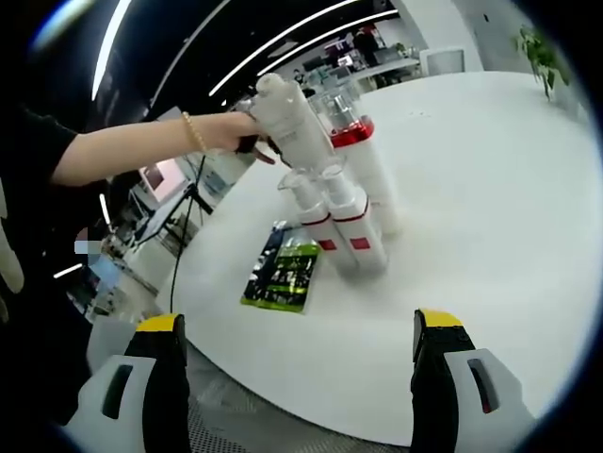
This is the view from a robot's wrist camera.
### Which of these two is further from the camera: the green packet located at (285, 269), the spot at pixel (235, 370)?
The green packet located at (285, 269)

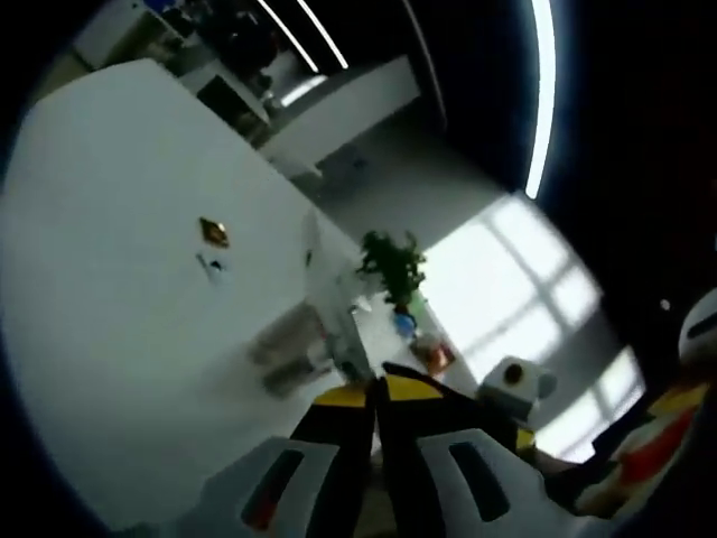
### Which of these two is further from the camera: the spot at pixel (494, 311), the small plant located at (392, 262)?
The spot at pixel (494, 311)

